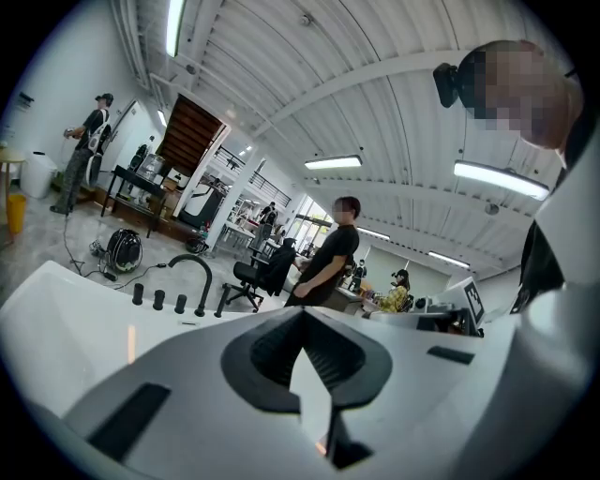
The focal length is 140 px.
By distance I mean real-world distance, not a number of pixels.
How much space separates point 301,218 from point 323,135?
8.424ft

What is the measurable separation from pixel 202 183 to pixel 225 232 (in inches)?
46.43

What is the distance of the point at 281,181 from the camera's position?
4.21 meters

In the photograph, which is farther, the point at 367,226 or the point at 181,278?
the point at 367,226

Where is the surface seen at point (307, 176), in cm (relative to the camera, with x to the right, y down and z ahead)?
(18.4, -160.1, 344.2)

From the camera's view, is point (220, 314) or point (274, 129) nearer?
point (220, 314)

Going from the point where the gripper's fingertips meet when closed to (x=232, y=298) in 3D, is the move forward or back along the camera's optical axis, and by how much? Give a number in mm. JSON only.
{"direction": "forward", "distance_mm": 1397}

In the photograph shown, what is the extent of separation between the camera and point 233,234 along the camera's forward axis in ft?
9.23

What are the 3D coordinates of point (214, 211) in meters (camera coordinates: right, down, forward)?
(-1.834, -0.588, 2.699)

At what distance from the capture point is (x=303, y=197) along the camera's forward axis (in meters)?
4.25

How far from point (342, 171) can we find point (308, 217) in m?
1.87

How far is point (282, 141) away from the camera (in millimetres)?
2481

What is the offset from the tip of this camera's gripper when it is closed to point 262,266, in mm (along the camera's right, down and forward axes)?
(-456, 275, 1518)

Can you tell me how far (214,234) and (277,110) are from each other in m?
2.46

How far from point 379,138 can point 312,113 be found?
992mm

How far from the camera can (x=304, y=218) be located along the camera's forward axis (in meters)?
4.26

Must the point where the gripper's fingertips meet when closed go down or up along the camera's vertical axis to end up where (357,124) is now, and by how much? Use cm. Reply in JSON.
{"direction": "up", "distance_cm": 157.2}

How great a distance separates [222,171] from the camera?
11.793ft

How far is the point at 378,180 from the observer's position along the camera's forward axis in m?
2.33

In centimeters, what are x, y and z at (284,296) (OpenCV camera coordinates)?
(-30.0, 106.6, 248.9)

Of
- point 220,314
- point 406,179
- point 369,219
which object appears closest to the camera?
point 220,314

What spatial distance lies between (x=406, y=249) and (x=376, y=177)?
2661mm

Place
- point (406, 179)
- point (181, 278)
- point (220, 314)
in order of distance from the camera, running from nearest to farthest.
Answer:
point (220, 314) → point (181, 278) → point (406, 179)

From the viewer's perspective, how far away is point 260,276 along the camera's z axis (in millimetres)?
1590

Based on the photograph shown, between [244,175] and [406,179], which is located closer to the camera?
[406,179]

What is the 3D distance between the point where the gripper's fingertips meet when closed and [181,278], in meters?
1.96

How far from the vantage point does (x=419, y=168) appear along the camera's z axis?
1563 millimetres
